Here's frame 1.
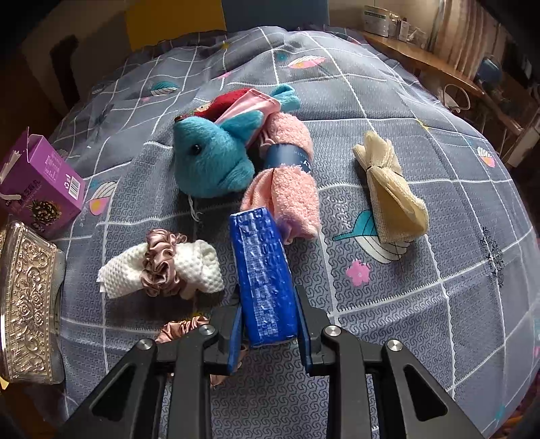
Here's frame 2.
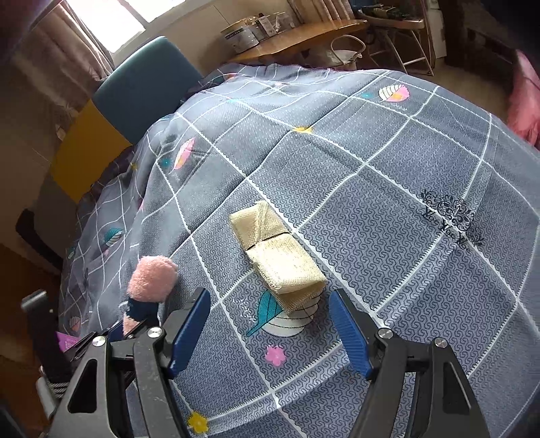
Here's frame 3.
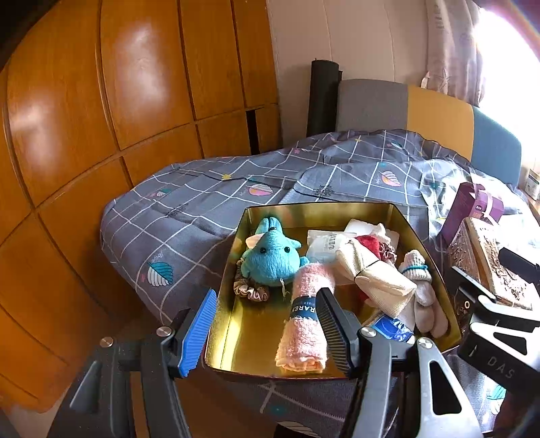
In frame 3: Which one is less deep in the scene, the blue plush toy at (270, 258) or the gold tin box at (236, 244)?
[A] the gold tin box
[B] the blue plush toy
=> [B]
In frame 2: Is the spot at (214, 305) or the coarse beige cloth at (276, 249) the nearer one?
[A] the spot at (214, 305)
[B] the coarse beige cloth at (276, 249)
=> [B]
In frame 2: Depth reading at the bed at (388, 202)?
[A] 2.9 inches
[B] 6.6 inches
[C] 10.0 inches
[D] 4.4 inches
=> [B]
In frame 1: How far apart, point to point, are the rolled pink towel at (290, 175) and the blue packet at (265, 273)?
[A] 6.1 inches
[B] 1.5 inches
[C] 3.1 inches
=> [C]
